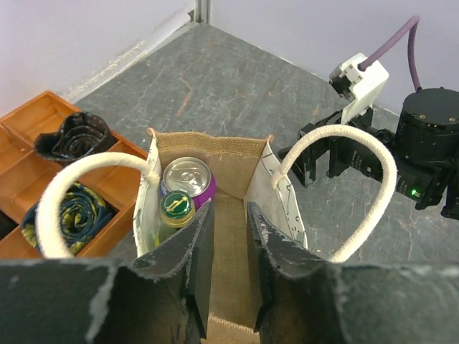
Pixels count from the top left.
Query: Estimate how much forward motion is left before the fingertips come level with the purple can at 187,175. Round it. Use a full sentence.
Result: For the fingertips to be even with the purple can at 187,175, the arm must advance 5 inches.
